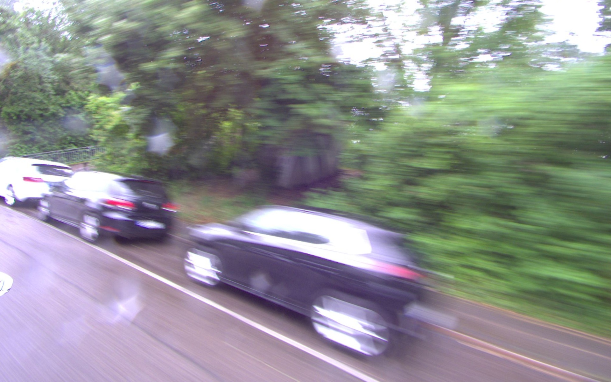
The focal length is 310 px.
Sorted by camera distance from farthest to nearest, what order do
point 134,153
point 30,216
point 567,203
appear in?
1. point 134,153
2. point 30,216
3. point 567,203

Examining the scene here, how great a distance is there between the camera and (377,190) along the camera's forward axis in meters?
7.64

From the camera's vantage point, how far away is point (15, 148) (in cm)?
1710

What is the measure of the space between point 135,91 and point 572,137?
407 inches

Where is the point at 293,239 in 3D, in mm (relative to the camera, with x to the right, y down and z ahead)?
(-166, 473, 3887)

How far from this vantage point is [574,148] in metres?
5.38

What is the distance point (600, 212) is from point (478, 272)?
2.15 metres

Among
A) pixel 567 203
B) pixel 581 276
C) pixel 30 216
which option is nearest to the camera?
pixel 581 276

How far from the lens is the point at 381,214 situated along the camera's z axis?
26.9 ft

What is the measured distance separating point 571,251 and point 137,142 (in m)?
15.0

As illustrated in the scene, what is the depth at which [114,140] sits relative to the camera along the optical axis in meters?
14.7

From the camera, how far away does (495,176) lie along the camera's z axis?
5.62m

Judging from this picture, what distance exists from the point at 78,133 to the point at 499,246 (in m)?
22.6

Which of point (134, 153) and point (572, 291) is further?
point (134, 153)

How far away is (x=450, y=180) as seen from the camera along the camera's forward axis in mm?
6285

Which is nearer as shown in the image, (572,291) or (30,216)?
(572,291)

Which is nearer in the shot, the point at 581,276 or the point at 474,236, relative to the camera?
the point at 581,276

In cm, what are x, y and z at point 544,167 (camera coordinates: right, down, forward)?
(442, -58, 585)

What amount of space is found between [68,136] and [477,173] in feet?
72.1

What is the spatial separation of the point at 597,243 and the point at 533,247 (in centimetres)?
84

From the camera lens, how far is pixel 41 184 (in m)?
9.35

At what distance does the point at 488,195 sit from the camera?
5.92m

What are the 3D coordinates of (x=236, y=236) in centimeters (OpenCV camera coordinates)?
(-99, 50, 441)
